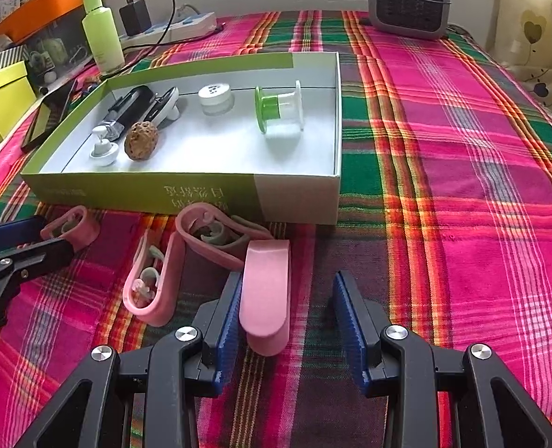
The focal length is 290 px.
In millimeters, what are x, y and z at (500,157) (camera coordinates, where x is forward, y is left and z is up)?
(158, -162, 45)

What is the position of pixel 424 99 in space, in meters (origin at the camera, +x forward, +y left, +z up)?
(0.210, -0.128, 0.107)

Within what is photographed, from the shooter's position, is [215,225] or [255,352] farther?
[215,225]

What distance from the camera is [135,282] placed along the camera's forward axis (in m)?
0.122

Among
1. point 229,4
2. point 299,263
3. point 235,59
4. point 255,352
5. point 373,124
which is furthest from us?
point 229,4

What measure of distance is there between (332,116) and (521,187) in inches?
5.88

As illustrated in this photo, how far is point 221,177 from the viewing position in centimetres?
12.8

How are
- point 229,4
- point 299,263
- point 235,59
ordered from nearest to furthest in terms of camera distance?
point 299,263 → point 235,59 → point 229,4

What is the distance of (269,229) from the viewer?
14.9 cm

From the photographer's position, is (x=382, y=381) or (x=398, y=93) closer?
(x=382, y=381)

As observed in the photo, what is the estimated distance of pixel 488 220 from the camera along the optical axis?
5.23 inches

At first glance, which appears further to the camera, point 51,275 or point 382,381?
point 51,275

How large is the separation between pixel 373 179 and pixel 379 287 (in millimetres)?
67

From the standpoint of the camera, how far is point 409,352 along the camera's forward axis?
0.226 feet

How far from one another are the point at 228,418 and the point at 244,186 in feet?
0.336

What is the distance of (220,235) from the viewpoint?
0.446 feet

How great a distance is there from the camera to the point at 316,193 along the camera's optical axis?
0.127m

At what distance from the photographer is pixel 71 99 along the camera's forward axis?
0.311 m

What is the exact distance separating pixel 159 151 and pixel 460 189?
0.210 m

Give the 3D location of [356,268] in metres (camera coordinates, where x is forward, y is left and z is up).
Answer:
(0.131, -0.037, -0.021)

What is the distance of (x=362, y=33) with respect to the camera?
324 millimetres

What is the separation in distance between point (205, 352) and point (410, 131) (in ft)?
0.611

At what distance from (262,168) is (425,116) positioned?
0.137 m
